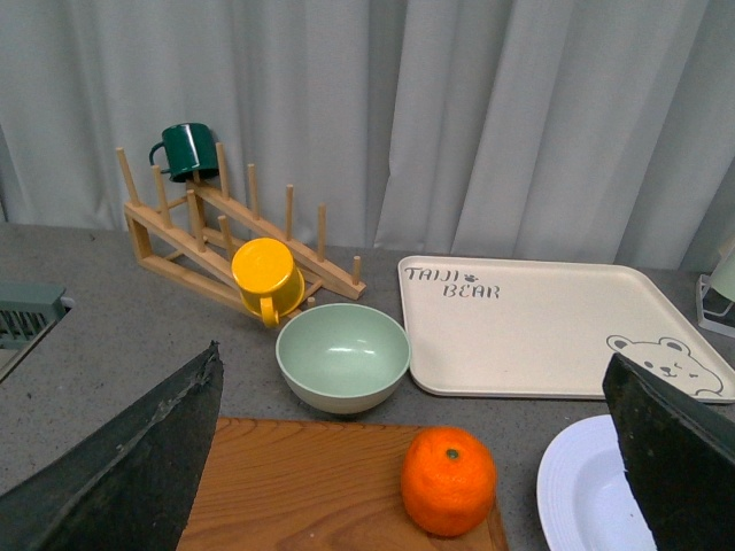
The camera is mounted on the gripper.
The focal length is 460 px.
### Checking: how far is the point at x=510, y=20 from my camera right now, in cm?
Looking through the camera, the point at x=510, y=20 is about 54.9 centimetres away.

### Can you tell how far the point at x=555, y=33 is from the camera, in cm?
In camera coordinates, the point at x=555, y=33 has a depth of 56.2 centimetres.

### Guess how far the point at x=578, y=167 is from the lens. In cm, please.
The range from the camera to the point at x=578, y=167 is 66.2 centimetres.

### Where along the depth axis is the point at x=64, y=482, counting from the camera, in cm?
The distance from the camera to the point at x=64, y=482 comes out to 6.2 centimetres.

### Camera-to-point at x=301, y=70 range, in cm?
The z-distance from the camera to the point at x=301, y=70 is 61.8 centimetres.

### Given the point at x=474, y=348 and the point at x=102, y=451, return the one farther from the camera.
Looking at the point at x=474, y=348 and the point at x=102, y=451, the one further back is the point at x=474, y=348.

